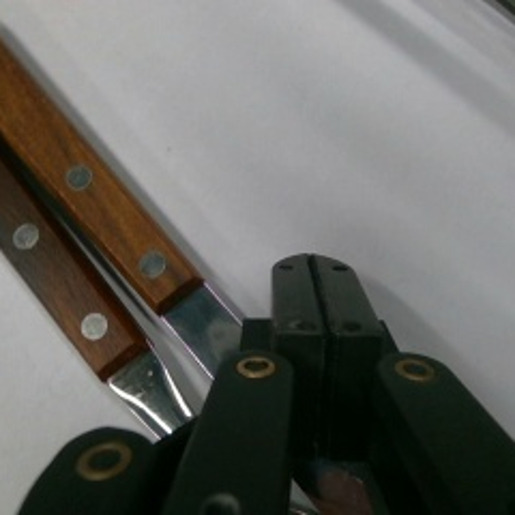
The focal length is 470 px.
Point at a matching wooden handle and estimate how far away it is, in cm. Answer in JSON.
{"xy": [76, 177], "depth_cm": 11.2}
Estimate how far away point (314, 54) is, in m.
0.126
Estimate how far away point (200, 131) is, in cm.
12.1
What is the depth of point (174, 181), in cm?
11.7
